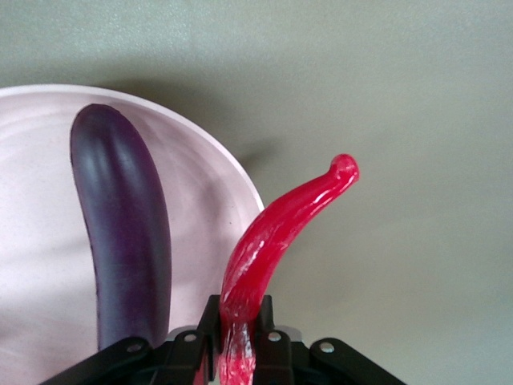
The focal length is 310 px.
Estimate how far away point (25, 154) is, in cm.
15.1
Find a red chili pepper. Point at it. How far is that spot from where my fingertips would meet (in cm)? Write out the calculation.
Where the fingertips would meet: pixel (239, 313), depth ~ 16.4 cm
Red chili pepper: pixel (272, 233), depth ~ 12.9 cm
Forward = object depth - fingertip depth = 12.9 - 16.4 = -3.5 cm
Right of the fingertips ~ 1.6 cm
Down from the fingertips ~ -4.7 cm
Distance = sqrt(forward**2 + right**2 + down**2) = sqrt((-3.5)**2 + 1.6**2 + (-4.7)**2) = 6.1 cm
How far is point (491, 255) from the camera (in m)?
0.309
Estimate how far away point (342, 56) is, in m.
0.190
